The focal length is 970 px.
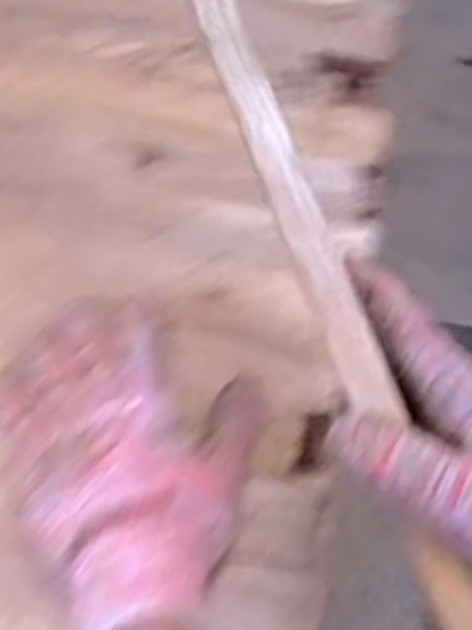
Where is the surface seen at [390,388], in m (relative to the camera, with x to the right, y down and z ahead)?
(0.064, 0.030, 0.403)

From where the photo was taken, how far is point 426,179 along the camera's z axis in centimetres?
155.9

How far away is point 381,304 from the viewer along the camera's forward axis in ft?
1.37

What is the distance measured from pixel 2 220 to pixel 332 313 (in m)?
0.26

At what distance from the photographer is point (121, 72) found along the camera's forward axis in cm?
63.9

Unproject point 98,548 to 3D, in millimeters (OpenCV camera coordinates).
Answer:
(-65, 110, 479)

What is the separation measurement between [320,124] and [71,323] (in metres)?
0.21

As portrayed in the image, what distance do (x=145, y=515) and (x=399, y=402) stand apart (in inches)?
5.89

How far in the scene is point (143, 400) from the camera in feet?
1.71

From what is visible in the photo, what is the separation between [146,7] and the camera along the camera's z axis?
653 mm

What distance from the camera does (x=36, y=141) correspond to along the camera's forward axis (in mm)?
614

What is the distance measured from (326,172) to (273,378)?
0.489 ft

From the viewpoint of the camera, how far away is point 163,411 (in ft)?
1.72

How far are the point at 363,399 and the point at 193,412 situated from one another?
15.7cm

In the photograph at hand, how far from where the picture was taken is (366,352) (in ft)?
1.33

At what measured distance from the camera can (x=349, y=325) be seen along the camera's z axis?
41.0 cm

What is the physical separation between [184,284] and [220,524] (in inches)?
5.98

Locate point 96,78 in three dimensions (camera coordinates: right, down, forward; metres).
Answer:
(-0.092, -0.157, 0.636)
